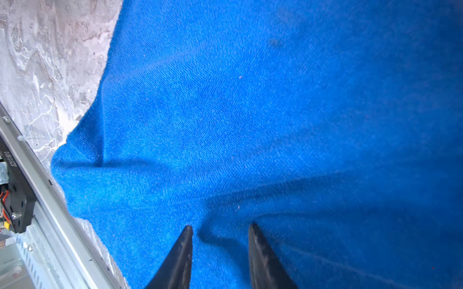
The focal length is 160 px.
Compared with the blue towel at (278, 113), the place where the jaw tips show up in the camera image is lower.
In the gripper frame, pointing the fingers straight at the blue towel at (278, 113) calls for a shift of 1.2 in to the right and 2.5 in up.
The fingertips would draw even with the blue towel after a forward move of 0.7 in.
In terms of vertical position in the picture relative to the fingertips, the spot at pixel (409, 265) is further down.
